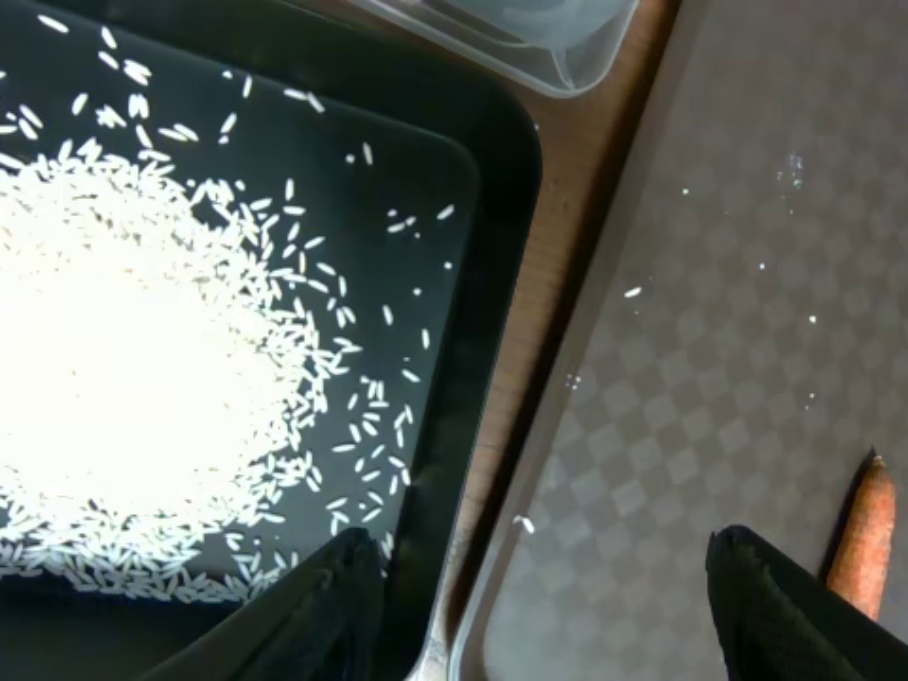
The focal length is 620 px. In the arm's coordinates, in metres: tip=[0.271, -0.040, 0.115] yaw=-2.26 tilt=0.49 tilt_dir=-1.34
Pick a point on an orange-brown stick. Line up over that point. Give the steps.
Orange-brown stick: pixel (857, 577)
Going straight down, the gripper lands at: (428, 414)
Gap right in the picture: about 0.173 m
Gap up in the picture: about -0.073 m
Picture right, in the arm's axes = (cos(yaw), sin(yaw)) = (cos(-2.26), sin(-2.26)) = (-0.636, -0.772)
Picture up, in the arm's axes = (-sin(yaw), cos(yaw)) = (0.772, -0.636)
Move = gap right * picture right + gap up * picture up = 0.173 * (-0.636, -0.772) + (-0.073) * (0.772, -0.636) = (-0.166, -0.087) m
Target = tip + move = (0.271, -0.040) + (-0.166, -0.087) = (0.105, -0.127) m
Distance to move = sqrt((-0.166)^2 + (-0.087)^2) = 0.187 m
Lined up already (within 0.02 m)? 0.187 >= 0.02, so no
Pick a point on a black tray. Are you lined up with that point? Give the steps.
Black tray: pixel (57, 634)
Going straight down, the gripper lands at: (428, 414)
Gap right in the picture: about -0.107 m
Gap up in the picture: about -0.059 m
Picture right, in the arm's axes = (cos(yaw), sin(yaw)) = (cos(-2.26), sin(-2.26)) = (-0.636, -0.772)
Picture up, in the arm's axes = (-sin(yaw), cos(yaw)) = (0.772, -0.636)
Move = gap right * picture right + gap up * picture up = -0.107 * (-0.636, -0.772) + (-0.059) * (0.772, -0.636) = (0.023, 0.120) m
Target = tip + move = (0.271, -0.040) + (0.023, 0.120) = (0.294, 0.080) m
Distance to move = sqrt(0.023^2 + 0.120^2) = 0.122 m
Lined up (within 0.02 m)? 0.122 >= 0.02, so no
